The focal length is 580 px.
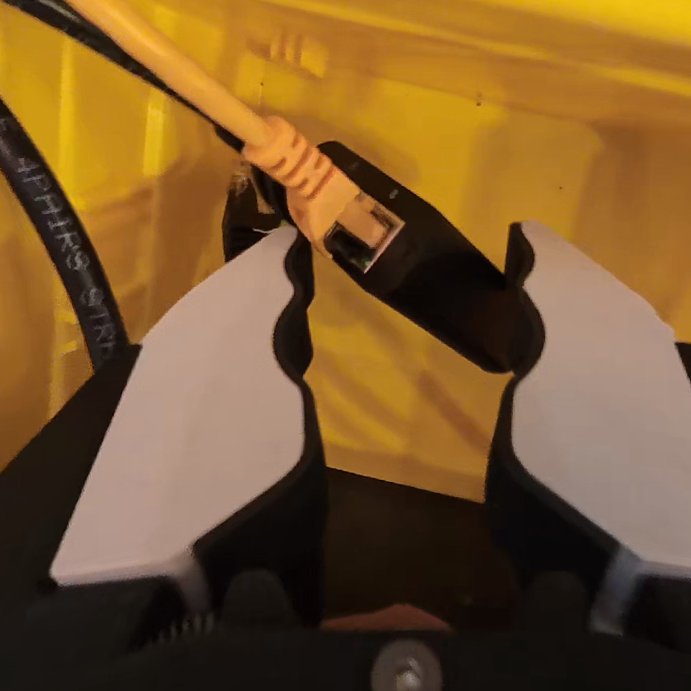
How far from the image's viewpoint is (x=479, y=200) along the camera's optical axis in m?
0.169

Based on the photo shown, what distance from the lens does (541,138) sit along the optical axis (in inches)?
6.23

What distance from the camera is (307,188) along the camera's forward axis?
0.108 metres

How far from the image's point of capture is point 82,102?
0.115 m

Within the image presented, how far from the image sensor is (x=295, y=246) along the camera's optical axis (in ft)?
0.382

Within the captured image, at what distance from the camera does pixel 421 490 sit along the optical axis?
8.45 inches

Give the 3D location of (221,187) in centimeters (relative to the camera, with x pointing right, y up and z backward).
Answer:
(-3.6, 4.9, -17.4)

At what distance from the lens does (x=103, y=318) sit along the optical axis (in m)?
0.106

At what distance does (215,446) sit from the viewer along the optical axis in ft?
0.259

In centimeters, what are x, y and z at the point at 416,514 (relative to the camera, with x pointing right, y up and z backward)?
(2.7, -5.8, -21.2)

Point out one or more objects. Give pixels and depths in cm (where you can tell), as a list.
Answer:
- small black switch (430, 281): 11.2 cm
- black cable (50, 220)
- yellow bin (543, 6): 7.0 cm

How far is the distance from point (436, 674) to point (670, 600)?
2.6cm
